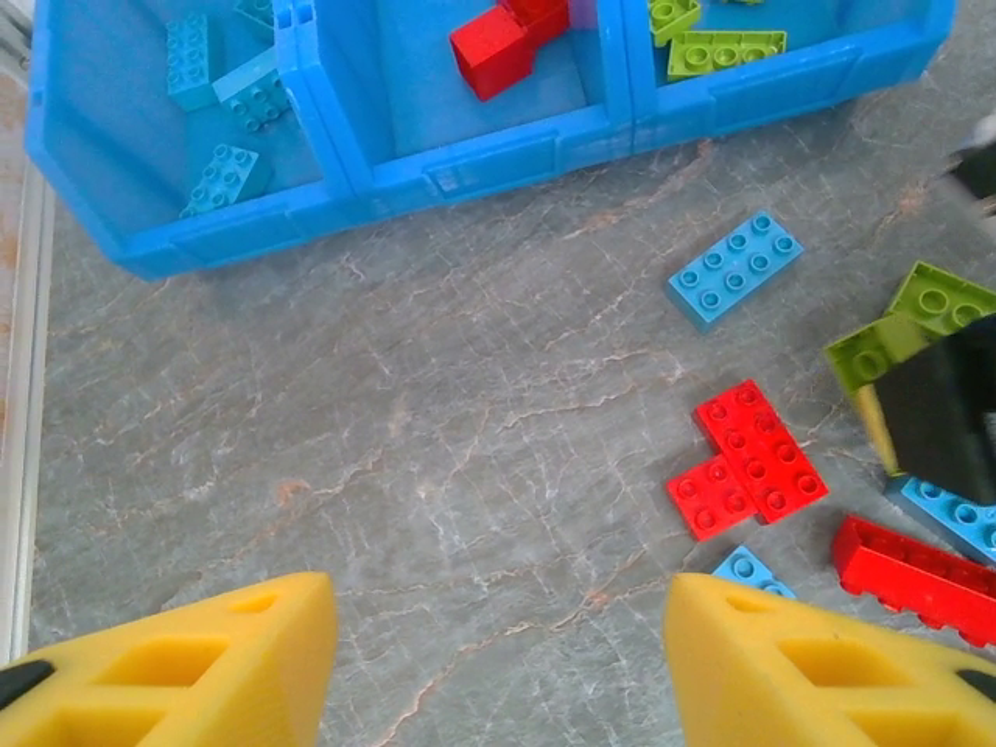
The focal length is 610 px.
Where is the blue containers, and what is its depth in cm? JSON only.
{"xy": [467, 164], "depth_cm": 32.8}
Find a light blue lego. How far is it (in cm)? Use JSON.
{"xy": [735, 268], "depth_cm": 31.8}
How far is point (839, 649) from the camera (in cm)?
7.0
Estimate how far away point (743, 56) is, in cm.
35.2
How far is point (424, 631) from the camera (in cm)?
31.6
